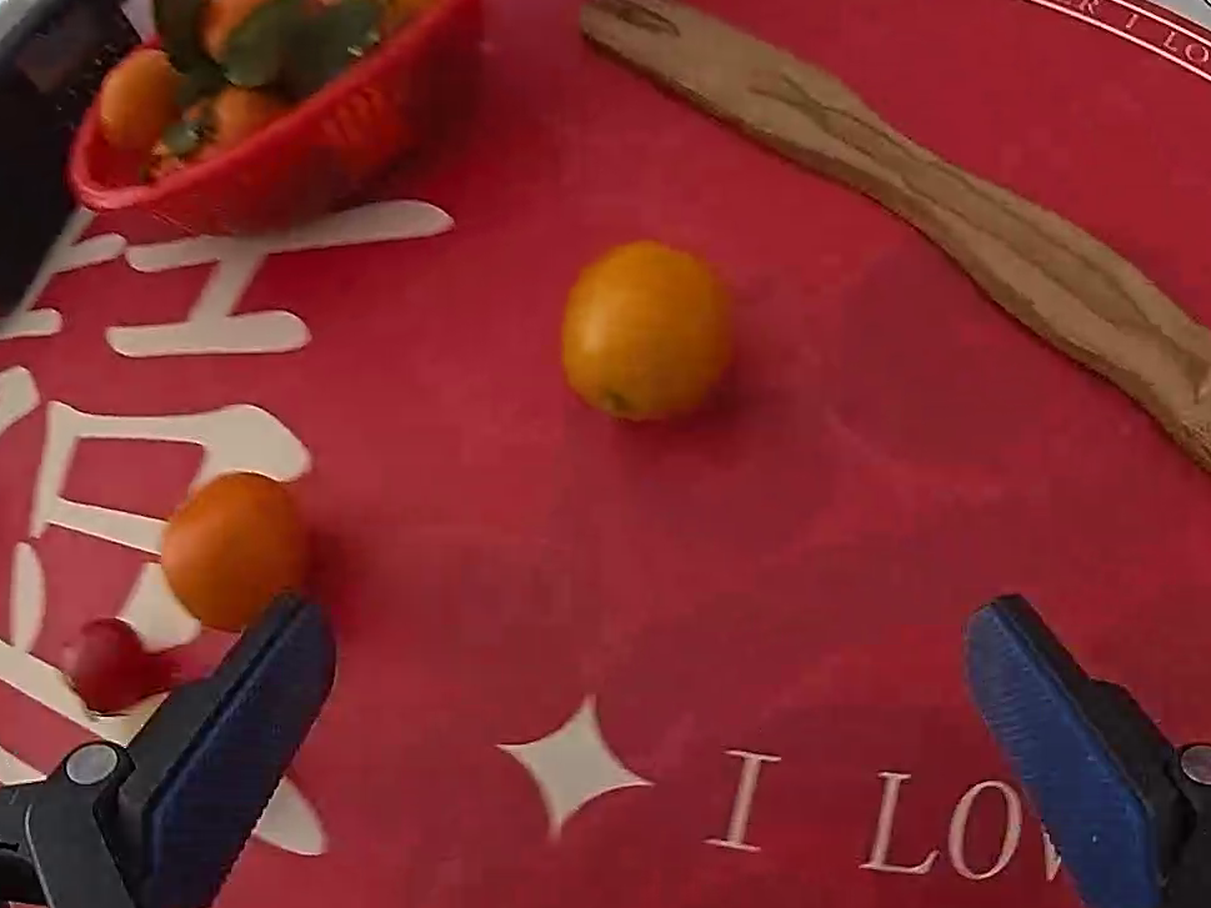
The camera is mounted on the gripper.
Does the smoother orange @ 644,311 stretch wider than 1.4 cm?
(a) No
(b) Yes
-> (b) Yes
